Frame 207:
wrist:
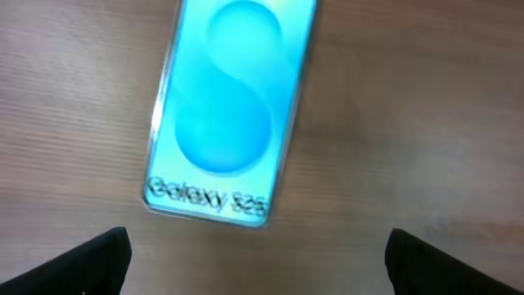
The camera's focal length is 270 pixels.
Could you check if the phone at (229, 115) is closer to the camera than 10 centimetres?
No.
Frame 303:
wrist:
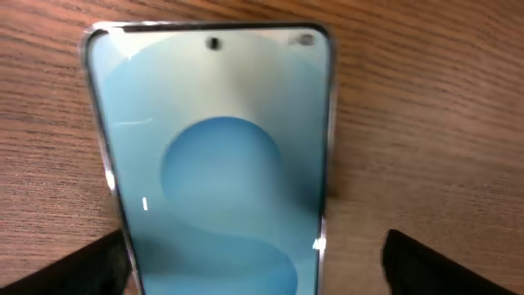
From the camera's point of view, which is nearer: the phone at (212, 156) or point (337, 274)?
phone at (212, 156)
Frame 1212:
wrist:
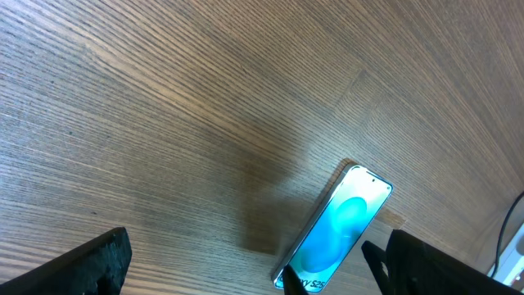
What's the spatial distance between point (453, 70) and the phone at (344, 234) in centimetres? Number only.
19.4
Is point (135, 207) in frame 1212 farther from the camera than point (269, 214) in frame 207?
Yes.
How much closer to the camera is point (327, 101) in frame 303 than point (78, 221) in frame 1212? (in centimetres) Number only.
8.4
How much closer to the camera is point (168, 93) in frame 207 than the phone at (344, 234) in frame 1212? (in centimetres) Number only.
13.3
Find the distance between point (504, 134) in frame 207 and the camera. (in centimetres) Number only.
17.9
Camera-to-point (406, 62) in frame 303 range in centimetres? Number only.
9.3
